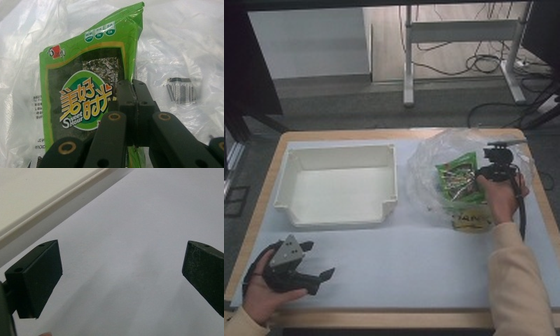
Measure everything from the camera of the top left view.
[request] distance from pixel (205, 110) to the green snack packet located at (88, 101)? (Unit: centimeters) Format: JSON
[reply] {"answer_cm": 11}
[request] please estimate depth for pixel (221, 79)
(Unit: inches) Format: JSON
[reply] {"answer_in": 5}
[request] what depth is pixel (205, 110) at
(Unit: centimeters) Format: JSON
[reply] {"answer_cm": 14}
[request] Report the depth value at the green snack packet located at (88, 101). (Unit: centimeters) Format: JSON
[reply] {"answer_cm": 13}
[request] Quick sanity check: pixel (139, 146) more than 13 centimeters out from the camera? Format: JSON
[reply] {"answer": false}
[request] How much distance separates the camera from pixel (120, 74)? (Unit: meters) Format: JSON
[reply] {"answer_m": 0.12}
